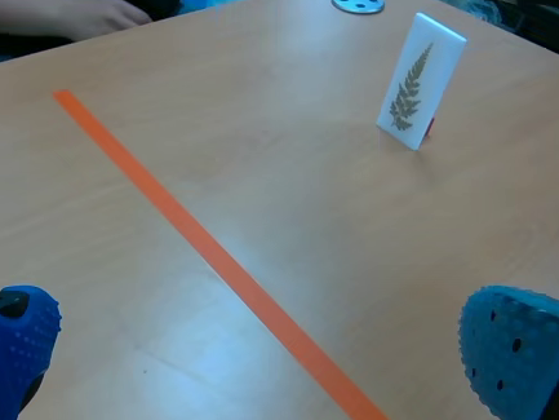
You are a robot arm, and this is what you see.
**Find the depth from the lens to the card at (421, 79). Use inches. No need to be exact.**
19 in

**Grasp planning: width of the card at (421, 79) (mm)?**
54 mm

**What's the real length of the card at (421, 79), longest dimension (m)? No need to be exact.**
0.11 m

